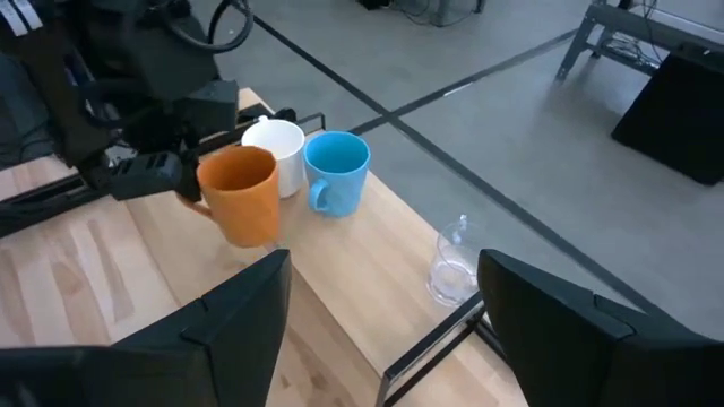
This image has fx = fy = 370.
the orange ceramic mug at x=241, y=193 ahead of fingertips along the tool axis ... 0.264 metres
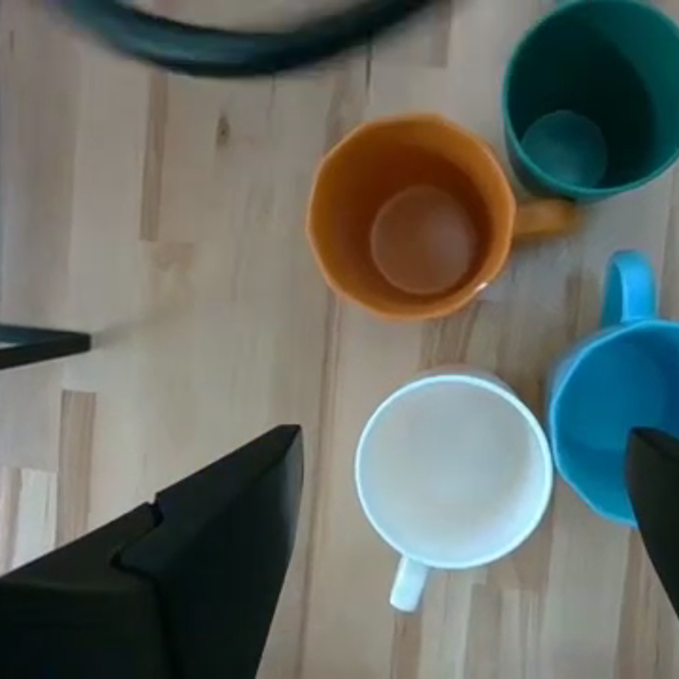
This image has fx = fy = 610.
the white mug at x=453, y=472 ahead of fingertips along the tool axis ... 0.171 metres
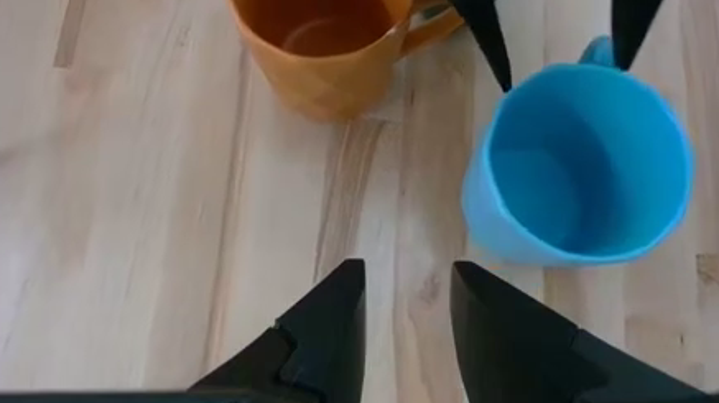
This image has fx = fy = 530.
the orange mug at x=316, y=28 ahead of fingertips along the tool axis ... 0.247 metres
